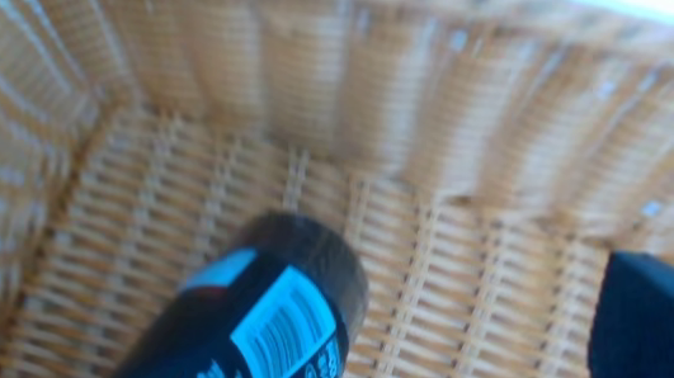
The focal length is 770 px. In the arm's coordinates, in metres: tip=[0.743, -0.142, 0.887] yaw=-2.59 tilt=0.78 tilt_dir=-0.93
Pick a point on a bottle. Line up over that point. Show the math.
Bottle: at (249, 348)
Where the gripper would land: (297, 351)
Offset right in the image ≈ -0.011 m
Offset up in the image ≈ 0.000 m
Image right, in the arm's axes = (cos(yaw), sin(yaw)) = (cos(-2.59), sin(-2.59)) = (-0.852, -0.524)
Image up, in the arm's axes = (-sin(yaw), cos(yaw)) = (0.524, -0.852)
Move = offset right · image right + offset up · image up = -0.011 · (-0.852, -0.524) + 0.000 · (0.524, -0.852) = (0.009, 0.006) m
Goal = tip + move = (0.743, -0.142) + (0.009, 0.006) = (0.752, -0.136) m
Distance to move = √(0.009² + 0.006²) = 0.011 m
Lined up before moving (within 0.02 m)? 0.011 < 0.02, so yes
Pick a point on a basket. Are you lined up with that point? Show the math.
Basket: at (105, 78)
Where the gripper would land: (297, 351)
Offset right in the image ≈ -0.064 m
Offset up in the image ≈ 0.093 m
Image right, in the arm's axes = (cos(yaw), sin(yaw)) = (cos(-2.59), sin(-2.59)) = (-0.852, -0.524)
Image up, in the arm's axes = (-sin(yaw), cos(yaw)) = (0.524, -0.852)
Move = offset right · image right + offset up · image up = -0.064 · (-0.852, -0.524) + 0.093 · (0.524, -0.852) = (0.103, -0.046) m
Goal = tip + move = (0.743, -0.142) + (0.103, -0.046) = (0.846, -0.188) m
Distance to move = √(0.103² + (-0.046)²) = 0.113 m
Lined up (within 0.02 m)? 0.113 ≥ 0.02, so no
